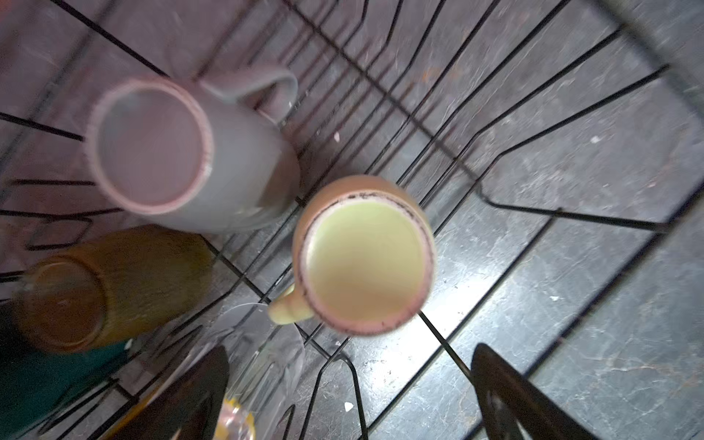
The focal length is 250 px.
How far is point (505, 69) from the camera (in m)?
0.222
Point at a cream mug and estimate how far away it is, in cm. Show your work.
Pixel: (366, 259)
Opposite edges: (293, 238), (432, 285)
Size in pixels = sqrt((432 - 293)**2 + (285 - 238)**2) = 147 px
True size ~ 6.1 cm
Distance from the camera = focal length * true size / size in pixels = 250 * 6.1 / 147 = 10.4 cm
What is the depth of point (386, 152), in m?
0.227
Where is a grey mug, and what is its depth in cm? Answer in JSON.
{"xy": [183, 152], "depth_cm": 10.3}
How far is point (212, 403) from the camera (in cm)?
8.5
